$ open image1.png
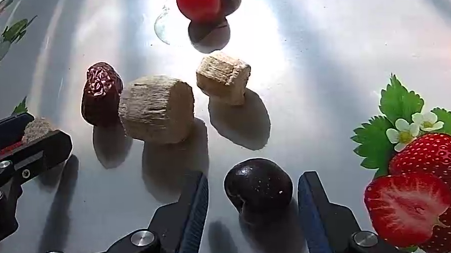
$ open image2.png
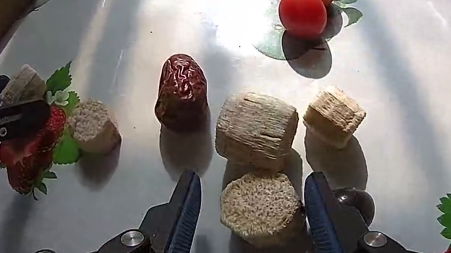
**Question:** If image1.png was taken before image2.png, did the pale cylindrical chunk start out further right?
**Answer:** no

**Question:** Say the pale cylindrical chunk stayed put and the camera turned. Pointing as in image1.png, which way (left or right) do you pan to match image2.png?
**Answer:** left

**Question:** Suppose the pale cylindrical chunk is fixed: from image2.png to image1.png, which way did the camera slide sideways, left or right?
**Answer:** right

